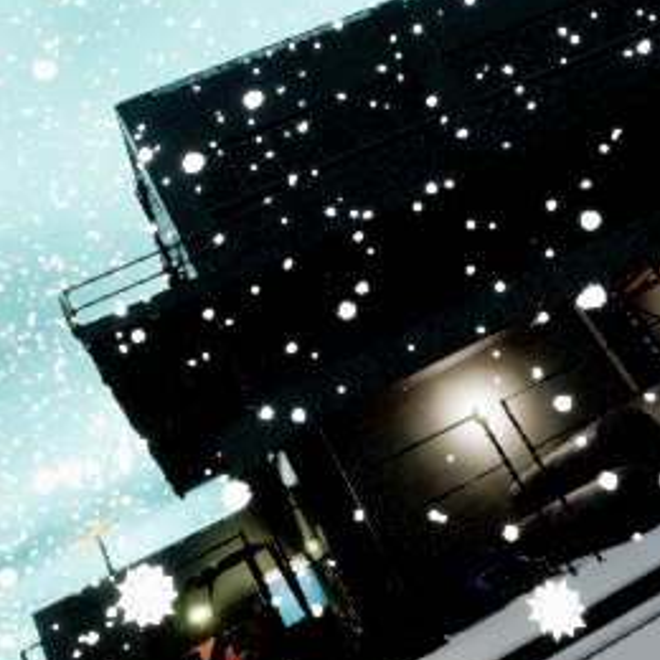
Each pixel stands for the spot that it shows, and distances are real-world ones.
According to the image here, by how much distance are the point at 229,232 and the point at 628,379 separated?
404 inches

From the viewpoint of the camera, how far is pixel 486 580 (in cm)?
1342

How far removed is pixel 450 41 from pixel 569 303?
8782 mm

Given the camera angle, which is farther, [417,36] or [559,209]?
[417,36]

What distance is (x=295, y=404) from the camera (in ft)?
58.2

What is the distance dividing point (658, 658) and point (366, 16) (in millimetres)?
21358

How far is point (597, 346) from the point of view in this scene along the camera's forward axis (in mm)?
20116

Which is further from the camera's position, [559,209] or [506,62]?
[506,62]

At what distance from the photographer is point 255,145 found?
21.7 metres

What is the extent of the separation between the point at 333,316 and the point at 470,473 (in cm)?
481

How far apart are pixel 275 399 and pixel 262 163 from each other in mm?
7072

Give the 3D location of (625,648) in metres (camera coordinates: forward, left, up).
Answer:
(6.12, -2.05, -2.19)

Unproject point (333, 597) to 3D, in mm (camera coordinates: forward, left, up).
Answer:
(25230, 1, -7806)

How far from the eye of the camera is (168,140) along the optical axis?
836 inches

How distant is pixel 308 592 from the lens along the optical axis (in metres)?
23.6

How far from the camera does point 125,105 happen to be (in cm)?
2155

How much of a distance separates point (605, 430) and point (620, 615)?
6.84 m

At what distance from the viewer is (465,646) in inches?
349

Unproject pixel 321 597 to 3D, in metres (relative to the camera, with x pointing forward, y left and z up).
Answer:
(23.57, 0.35, -7.30)

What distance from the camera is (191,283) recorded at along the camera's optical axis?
16.5 metres
